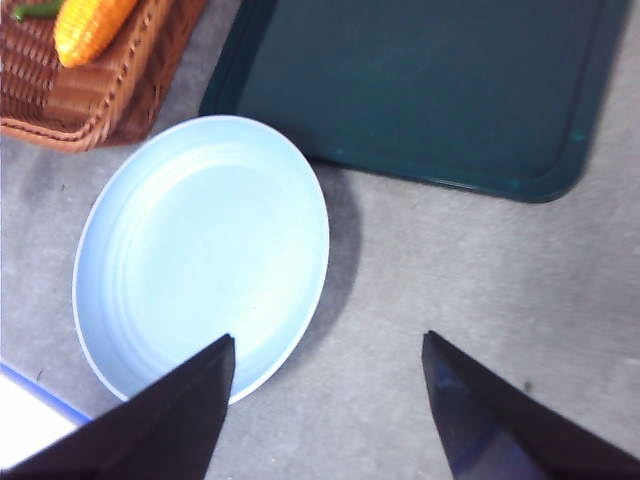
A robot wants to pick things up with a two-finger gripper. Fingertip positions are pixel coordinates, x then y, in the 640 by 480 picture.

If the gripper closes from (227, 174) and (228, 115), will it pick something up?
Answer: Yes

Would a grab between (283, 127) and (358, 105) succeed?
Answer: No

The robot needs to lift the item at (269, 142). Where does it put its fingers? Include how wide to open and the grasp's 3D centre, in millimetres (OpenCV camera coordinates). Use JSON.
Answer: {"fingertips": [[241, 167], [259, 119]], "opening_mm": 37, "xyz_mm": [-55, -67, 319]}

